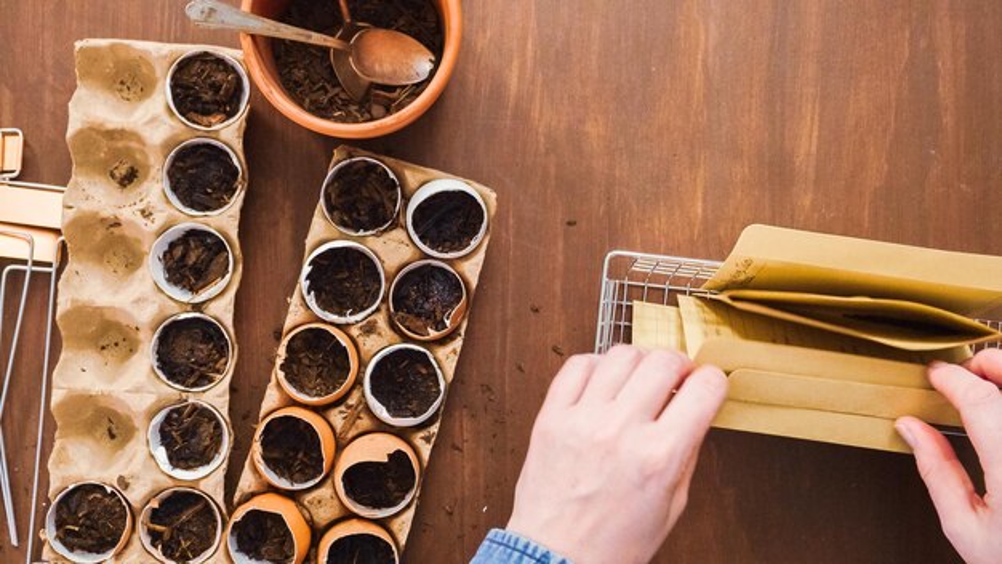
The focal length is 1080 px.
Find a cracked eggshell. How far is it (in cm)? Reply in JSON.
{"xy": [324, 447], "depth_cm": 58.5}
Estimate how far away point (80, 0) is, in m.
0.611
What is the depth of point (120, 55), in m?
0.599
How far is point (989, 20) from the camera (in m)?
0.619
